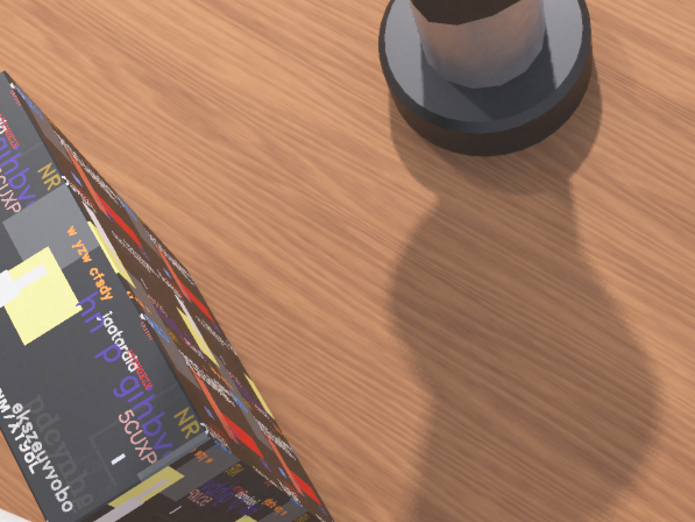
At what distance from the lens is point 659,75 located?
677 millimetres

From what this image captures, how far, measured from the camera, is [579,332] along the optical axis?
0.641m

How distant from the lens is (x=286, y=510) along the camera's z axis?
0.544 meters

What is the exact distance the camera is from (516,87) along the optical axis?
2.137ft

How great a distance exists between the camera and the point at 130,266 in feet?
1.634

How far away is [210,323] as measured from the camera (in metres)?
0.640

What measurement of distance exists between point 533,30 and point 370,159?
0.110m

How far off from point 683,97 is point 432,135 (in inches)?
4.92

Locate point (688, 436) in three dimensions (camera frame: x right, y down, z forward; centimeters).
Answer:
(15.4, 7.9, 61.5)

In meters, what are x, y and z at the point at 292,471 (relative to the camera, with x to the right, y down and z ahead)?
(-0.023, 0.090, 0.594)

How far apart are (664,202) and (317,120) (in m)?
0.180

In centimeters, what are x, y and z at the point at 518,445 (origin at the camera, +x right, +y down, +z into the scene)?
(7.8, 8.5, 62.9)

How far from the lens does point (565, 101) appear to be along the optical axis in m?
0.655

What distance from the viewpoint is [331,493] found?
2.096 ft

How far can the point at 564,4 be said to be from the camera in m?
0.661
